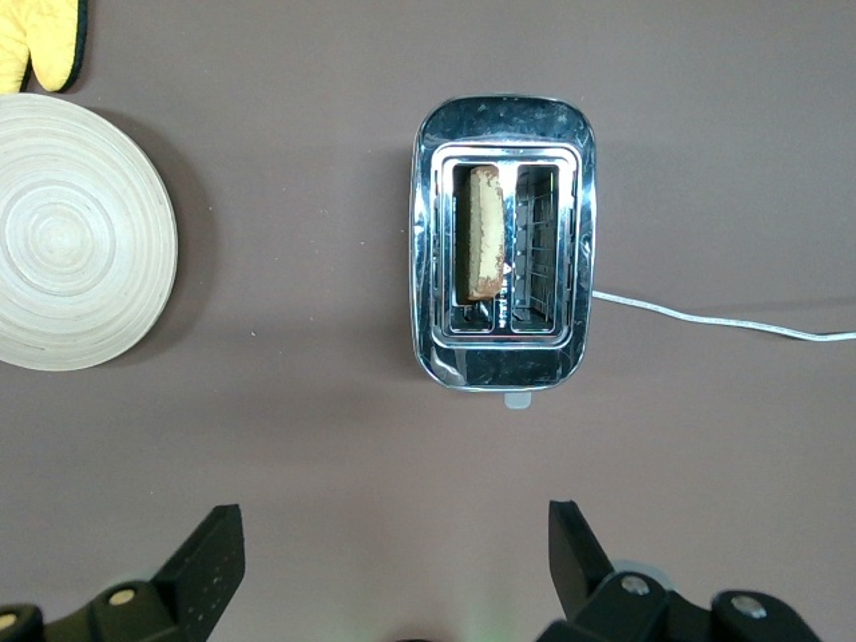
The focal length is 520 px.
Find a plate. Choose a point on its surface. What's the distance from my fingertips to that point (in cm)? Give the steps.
Where the fingertips would meet: pixel (397, 511), depth ≈ 16.4 cm
Plate: pixel (87, 220), depth ≈ 58.7 cm
Forward = object depth − fingertip depth = 58.7 − 16.4 = 42.3 cm
Right of the fingertips ≈ -38.2 cm
Down from the fingertips ≈ -17.8 cm
Total distance = √(forward² + right² + down²) = √(42.3² + (-38.2)² + (-17.8)²) = 59.7 cm
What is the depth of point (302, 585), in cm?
67.2
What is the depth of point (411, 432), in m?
0.64
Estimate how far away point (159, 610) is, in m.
0.10
